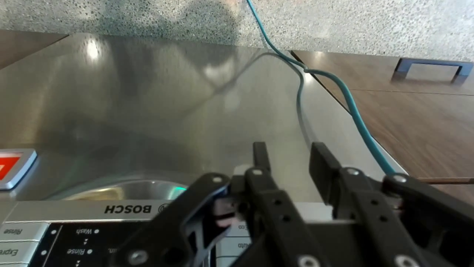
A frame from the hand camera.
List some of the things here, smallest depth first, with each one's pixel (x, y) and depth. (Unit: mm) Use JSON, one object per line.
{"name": "brown wooden cabinet", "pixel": [424, 118], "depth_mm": 484}
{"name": "brown wooden cabinet", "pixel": [15, 45], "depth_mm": 590}

